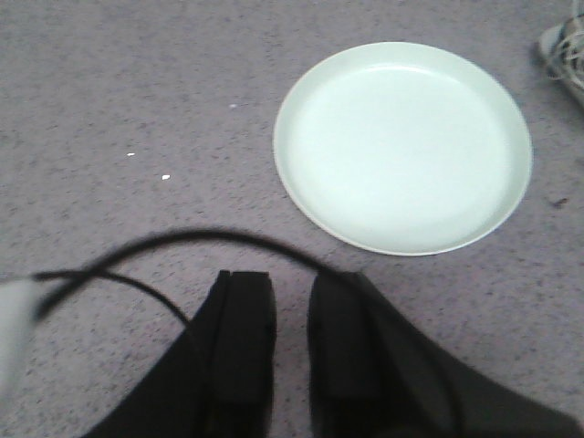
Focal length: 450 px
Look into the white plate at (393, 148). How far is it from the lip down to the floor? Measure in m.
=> 0.016
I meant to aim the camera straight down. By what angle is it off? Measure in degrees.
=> 24
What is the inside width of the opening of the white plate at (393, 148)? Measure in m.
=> 0.175
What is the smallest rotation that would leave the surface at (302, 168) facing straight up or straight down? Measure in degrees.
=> 29
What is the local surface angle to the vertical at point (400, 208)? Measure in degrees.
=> 88
